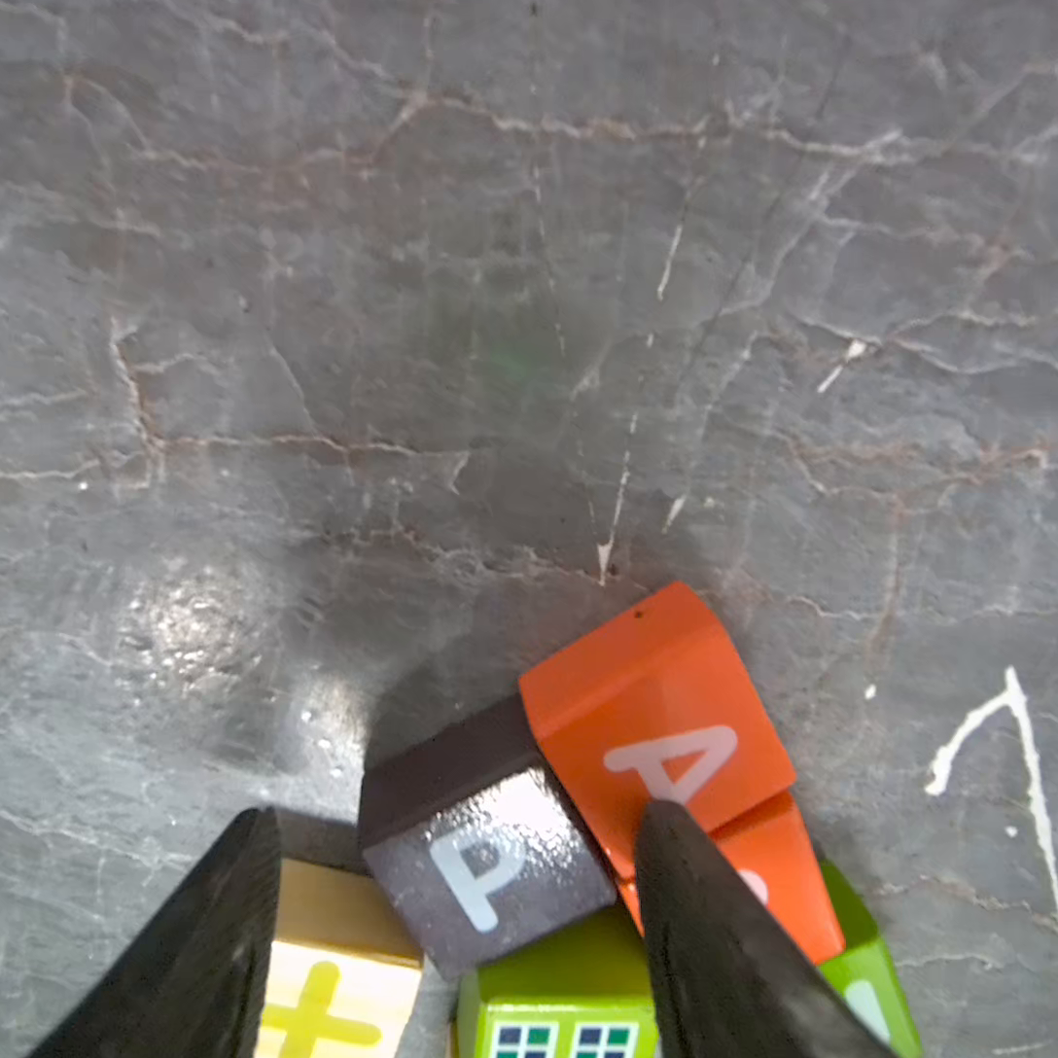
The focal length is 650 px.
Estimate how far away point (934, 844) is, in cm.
12.0
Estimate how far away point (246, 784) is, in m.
0.107
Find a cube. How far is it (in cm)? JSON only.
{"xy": [559, 1029], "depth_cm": 10.1}
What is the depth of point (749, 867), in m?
0.100
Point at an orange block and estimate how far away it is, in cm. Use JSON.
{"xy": [766, 838], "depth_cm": 9.9}
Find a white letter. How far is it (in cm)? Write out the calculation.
Position in the image: (475, 887)
Edge pixels: (452, 891), (522, 848)
Span in pixels = √((522 - 452)² + (891 - 848)²) = 82 px
Real span ≈ 1.2 cm
Depth = focal length · real span / span in pixels = 650 · 1.2 / 82 = 9.5 cm
